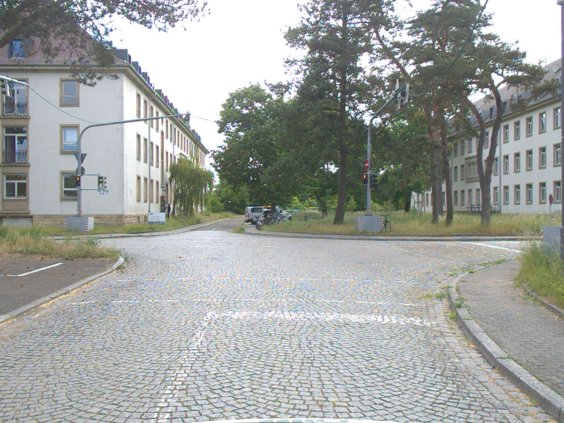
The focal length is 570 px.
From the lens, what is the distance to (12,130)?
46.0 m

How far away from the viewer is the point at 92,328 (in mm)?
7407

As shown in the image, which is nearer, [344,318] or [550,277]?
[344,318]

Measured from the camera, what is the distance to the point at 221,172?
52009 millimetres

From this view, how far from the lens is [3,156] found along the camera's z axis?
43.8 meters

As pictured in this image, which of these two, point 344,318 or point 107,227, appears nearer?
point 344,318

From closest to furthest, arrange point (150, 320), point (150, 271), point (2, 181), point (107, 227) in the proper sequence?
point (150, 320) → point (150, 271) → point (107, 227) → point (2, 181)

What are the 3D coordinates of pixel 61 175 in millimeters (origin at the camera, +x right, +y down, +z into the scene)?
(-17119, -2712, 44010)

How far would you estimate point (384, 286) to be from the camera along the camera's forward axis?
11.5 m

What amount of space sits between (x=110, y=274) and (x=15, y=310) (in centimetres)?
479

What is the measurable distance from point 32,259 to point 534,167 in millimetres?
57207

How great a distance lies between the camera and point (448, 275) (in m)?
13.9

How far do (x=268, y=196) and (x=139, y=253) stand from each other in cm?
3429

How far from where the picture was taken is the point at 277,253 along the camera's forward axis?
19639 millimetres

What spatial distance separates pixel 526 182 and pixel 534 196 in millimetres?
2406

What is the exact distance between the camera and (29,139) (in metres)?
43.8

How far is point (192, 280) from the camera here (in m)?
12.2

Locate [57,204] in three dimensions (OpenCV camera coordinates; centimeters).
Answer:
(-1749, -51, 4401)

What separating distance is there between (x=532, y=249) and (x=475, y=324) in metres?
5.66

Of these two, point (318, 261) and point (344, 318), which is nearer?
point (344, 318)

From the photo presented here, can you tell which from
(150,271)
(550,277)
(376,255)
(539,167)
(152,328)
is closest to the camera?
(152,328)

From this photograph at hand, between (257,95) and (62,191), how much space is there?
1972 cm

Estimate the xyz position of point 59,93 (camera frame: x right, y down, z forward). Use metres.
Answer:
(-17.37, -8.71, 44.03)
